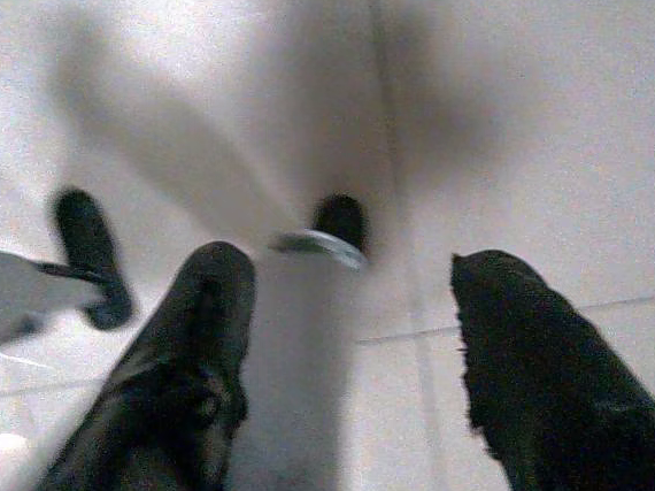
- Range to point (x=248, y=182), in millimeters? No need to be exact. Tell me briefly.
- Estimated at 565 mm.
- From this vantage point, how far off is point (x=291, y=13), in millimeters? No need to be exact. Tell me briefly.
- Maybe 514 mm.
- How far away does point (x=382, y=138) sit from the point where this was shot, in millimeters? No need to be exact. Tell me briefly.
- It's 541 mm away.
